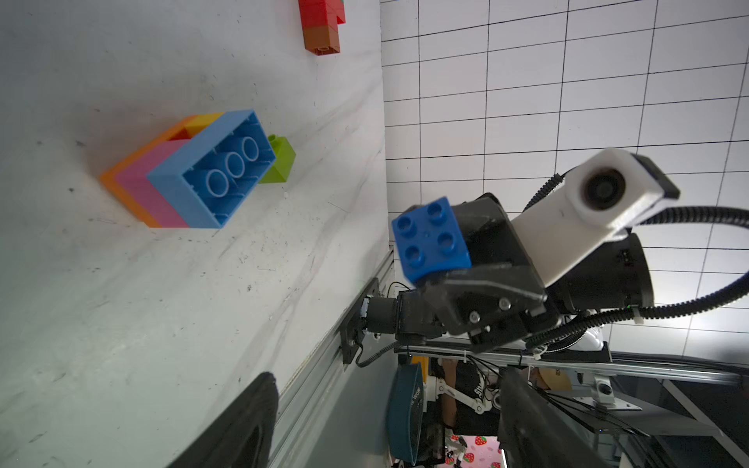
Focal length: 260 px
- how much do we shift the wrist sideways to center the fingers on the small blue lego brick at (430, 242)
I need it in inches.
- 0.8in right
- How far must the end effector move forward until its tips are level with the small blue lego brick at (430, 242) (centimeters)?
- 5.1cm
